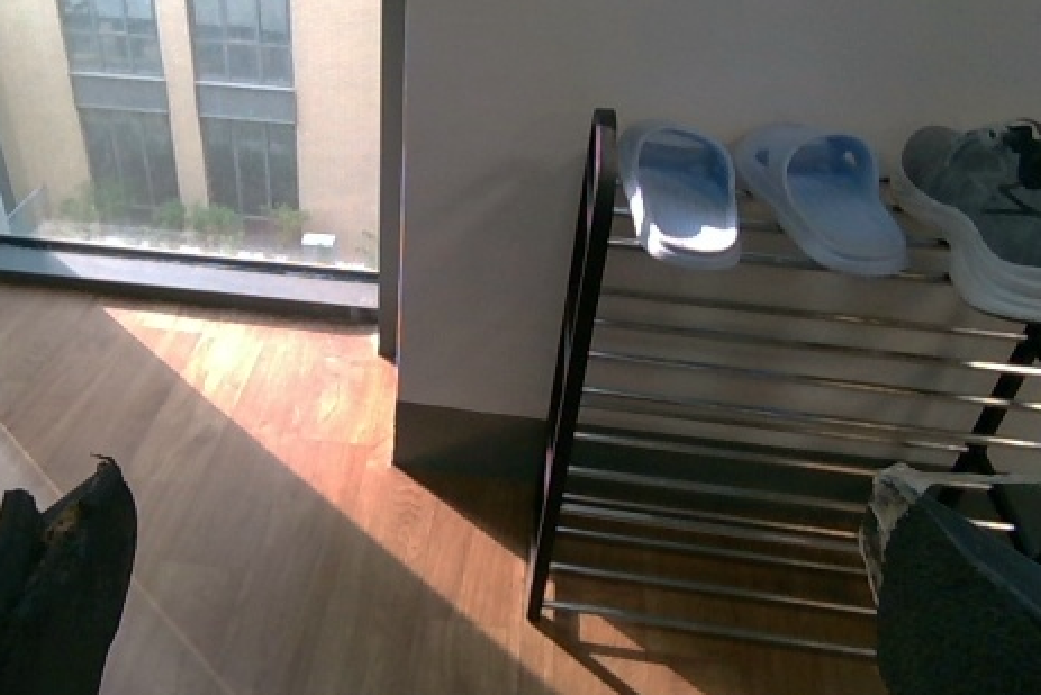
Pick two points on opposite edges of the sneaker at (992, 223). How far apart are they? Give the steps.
Real size ≈ 14.6 cm
Endpoints: (969, 301), (1023, 123)
Apparent size = √((1023 − 969)² + (301 − 123)²) = 186 px
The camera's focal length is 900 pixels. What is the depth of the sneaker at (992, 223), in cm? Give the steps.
Distance from the camera = focal length × real size ÷ apparent size = 900 × 14.6 ÷ 186 = 70.6 cm
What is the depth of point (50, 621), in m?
0.080
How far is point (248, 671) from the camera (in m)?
0.913
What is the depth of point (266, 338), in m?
1.405
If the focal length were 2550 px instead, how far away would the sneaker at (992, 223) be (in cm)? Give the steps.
Distance from the camera = focal length × real size ÷ apparent size = 2550 × 14.6 ÷ 186 = 200.2 cm
